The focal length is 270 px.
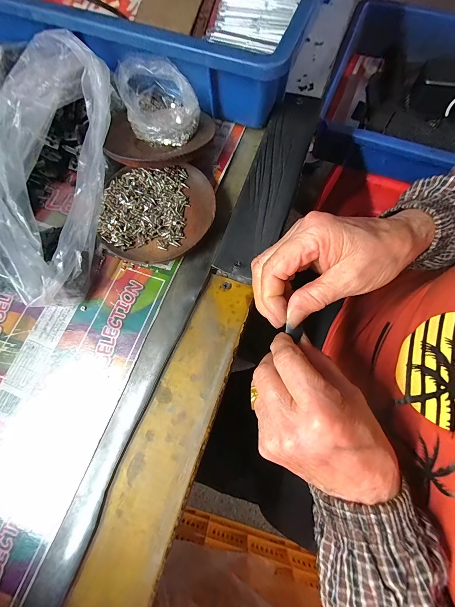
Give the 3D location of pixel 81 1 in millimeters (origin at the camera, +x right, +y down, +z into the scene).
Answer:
(-194, -401, 353)

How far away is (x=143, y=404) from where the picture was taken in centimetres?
21.9

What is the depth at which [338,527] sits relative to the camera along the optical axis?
17.0cm

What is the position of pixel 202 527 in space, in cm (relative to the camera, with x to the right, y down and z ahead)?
(-6.4, 57.8, 68.4)

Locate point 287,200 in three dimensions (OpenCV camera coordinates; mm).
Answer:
(60, -104, 267)

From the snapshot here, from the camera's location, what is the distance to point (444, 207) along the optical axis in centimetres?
20.5

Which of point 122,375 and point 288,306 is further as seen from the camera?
point 122,375

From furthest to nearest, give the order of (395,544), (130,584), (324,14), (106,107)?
1. (324,14)
2. (106,107)
3. (130,584)
4. (395,544)

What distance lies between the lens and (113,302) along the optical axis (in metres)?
0.247

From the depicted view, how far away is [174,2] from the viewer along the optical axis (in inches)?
13.97

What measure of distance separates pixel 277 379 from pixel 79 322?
18.6 centimetres

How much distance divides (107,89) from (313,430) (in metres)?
0.348

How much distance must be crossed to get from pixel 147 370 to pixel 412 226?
23.3cm

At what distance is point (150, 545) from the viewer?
0.193 m

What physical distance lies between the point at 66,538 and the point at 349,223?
30.1cm

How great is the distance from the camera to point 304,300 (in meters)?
0.191

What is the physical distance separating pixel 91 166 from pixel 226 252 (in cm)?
14.9

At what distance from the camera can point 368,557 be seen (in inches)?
6.15

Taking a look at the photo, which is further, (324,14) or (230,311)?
(324,14)

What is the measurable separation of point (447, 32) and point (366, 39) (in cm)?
12.2

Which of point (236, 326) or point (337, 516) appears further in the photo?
point (236, 326)

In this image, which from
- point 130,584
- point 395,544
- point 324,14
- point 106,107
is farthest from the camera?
point 324,14

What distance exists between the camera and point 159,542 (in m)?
0.193
